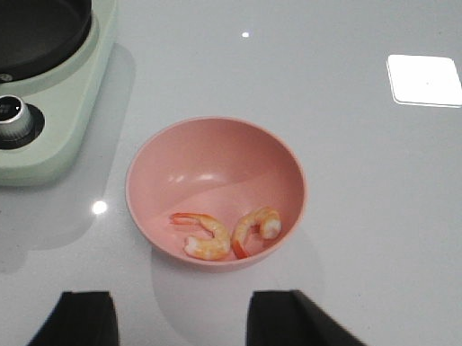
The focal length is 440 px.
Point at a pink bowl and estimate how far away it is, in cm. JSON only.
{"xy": [219, 166], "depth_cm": 37.9}
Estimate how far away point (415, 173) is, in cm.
39.3
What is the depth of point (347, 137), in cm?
41.8
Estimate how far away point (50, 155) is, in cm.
34.5
